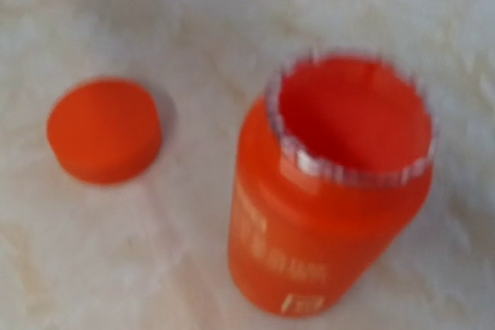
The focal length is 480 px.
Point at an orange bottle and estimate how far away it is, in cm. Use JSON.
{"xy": [368, 159], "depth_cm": 10.5}
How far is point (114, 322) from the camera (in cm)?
19.1
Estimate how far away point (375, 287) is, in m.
0.193
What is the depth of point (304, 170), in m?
0.102
